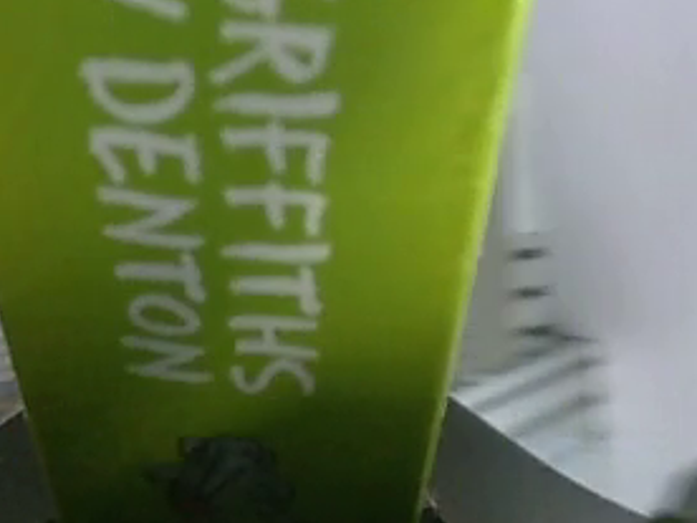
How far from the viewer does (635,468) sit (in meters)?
0.795

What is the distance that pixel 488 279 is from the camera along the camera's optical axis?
0.721 m

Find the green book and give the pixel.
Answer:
[236, 94]

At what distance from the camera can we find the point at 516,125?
786 mm

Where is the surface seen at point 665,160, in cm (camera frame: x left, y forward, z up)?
(-22.6, 73.2, 7.4)

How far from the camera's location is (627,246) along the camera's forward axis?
764mm

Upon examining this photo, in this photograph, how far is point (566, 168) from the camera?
0.786 meters

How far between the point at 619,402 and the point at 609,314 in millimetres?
70

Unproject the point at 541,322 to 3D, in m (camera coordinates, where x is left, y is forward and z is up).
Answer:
(-0.150, 0.803, -0.046)

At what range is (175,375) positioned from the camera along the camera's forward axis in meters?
0.052

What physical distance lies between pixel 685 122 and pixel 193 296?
0.719m

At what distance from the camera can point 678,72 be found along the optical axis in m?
0.714

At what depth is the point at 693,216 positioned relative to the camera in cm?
72.6
